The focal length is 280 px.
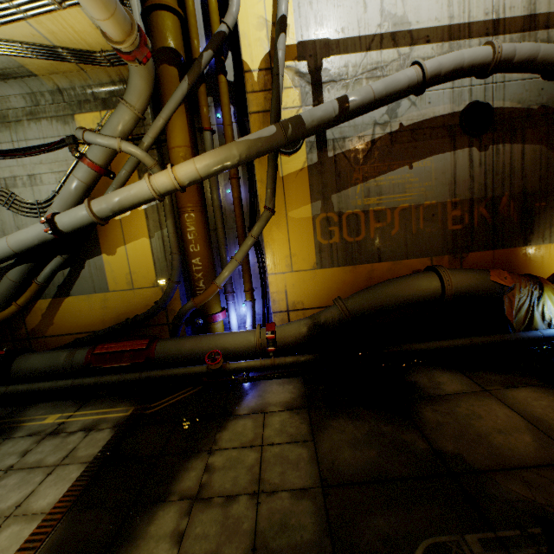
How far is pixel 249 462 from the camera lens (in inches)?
146

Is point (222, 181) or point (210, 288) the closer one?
point (210, 288)

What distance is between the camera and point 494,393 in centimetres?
456

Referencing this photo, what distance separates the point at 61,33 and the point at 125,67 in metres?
1.28

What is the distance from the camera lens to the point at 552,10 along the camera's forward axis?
650 cm

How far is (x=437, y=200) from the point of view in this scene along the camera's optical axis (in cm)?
712

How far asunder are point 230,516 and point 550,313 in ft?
24.8

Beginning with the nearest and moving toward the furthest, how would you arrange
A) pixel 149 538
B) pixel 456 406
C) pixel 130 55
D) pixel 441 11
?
1. pixel 149 538
2. pixel 456 406
3. pixel 130 55
4. pixel 441 11

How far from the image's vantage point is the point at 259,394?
5.31 meters

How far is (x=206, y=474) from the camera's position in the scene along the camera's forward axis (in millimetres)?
3590

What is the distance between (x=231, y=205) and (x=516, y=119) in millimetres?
7454

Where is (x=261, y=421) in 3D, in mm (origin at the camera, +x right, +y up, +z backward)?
(-246, -2355, -4500)

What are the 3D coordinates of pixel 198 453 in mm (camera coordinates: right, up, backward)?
(-1125, -2530, -3979)

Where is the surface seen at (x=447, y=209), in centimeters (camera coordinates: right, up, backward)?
(440, 173, -716)

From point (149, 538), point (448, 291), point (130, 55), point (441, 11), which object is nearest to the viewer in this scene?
point (149, 538)

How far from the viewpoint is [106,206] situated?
5977 mm

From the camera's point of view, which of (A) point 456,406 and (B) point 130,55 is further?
(B) point 130,55

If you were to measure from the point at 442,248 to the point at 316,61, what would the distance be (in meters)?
5.65

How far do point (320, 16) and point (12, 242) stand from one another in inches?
343

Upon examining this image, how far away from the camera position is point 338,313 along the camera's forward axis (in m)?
6.33

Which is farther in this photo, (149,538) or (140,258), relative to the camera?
(140,258)

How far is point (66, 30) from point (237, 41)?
3666 mm

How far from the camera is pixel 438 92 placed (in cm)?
676
